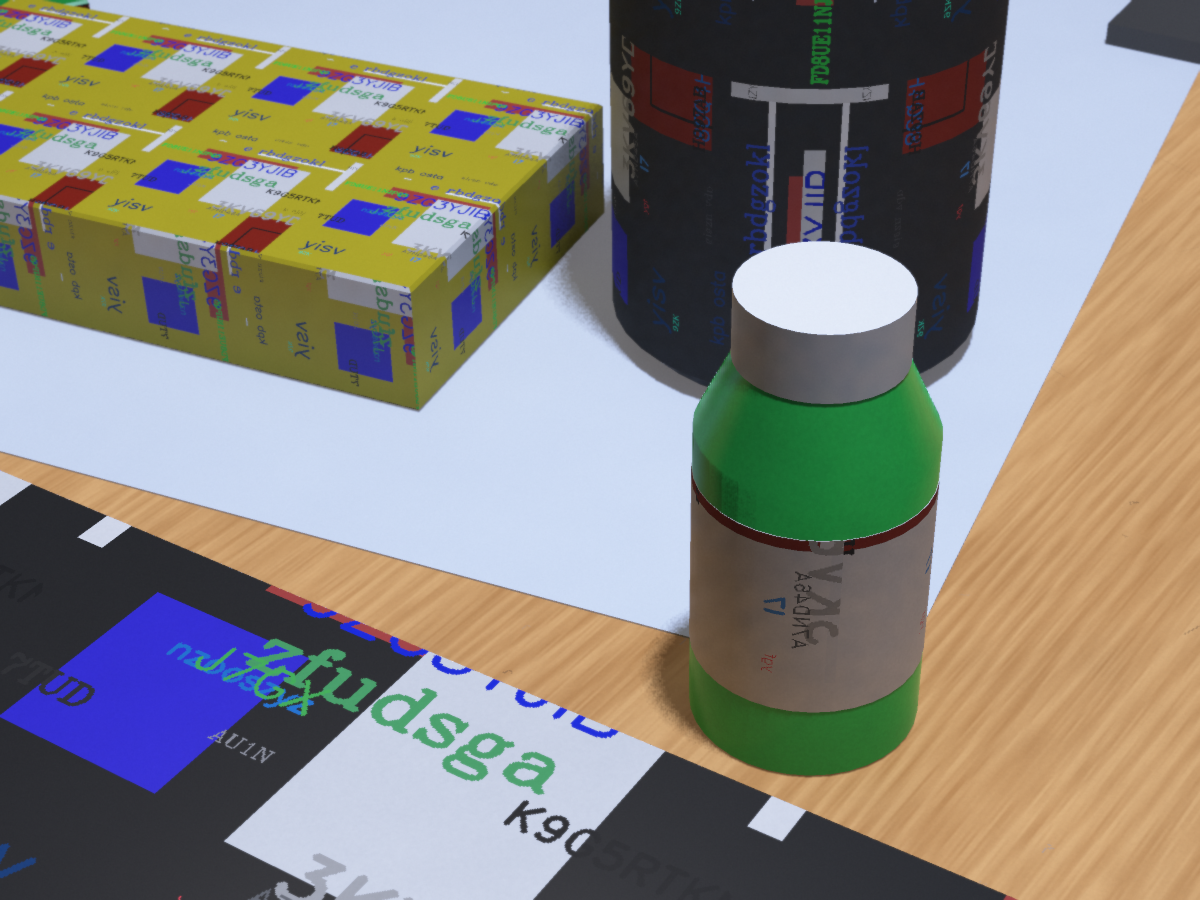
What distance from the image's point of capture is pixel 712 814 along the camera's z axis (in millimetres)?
299

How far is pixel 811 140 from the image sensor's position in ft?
1.426

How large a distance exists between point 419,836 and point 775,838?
49 mm

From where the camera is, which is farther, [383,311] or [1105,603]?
[383,311]

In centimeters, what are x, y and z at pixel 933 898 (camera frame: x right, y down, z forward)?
(4.5, 6.0, 28.5)

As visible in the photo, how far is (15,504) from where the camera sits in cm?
36.2

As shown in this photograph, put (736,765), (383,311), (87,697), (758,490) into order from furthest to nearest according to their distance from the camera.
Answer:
1. (383,311)
2. (736,765)
3. (758,490)
4. (87,697)

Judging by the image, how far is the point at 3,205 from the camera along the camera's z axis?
498 millimetres

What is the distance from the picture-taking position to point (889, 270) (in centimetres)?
35.1

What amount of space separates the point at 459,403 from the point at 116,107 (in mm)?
130

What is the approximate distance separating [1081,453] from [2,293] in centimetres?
25.7

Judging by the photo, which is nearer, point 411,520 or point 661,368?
point 411,520

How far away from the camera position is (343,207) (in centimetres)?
49.0

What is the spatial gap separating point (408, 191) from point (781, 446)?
17.9cm

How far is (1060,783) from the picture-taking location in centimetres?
37.8

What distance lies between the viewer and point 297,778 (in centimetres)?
30.6

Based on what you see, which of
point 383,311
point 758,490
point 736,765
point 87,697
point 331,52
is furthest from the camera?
point 331,52

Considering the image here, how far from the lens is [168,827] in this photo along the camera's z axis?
298mm

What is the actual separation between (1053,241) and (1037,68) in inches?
4.08

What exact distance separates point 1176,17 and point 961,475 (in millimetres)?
243

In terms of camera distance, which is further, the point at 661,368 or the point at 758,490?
the point at 661,368

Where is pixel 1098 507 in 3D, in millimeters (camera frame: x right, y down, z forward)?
(104, 12, 445)

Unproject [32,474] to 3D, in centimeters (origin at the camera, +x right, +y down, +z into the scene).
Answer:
(-12.2, 0.5, 46.0)
